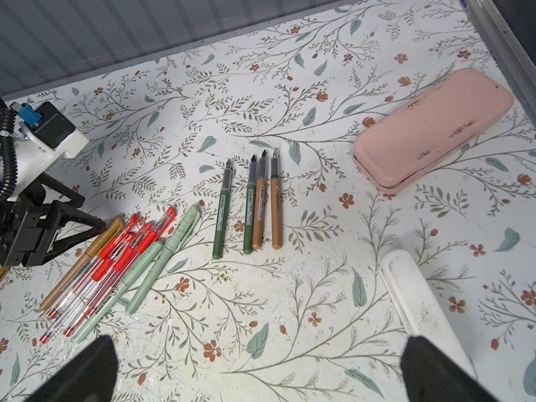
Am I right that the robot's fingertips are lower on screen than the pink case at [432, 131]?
Yes.
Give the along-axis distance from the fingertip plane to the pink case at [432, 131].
About 0.245 metres along the axis.
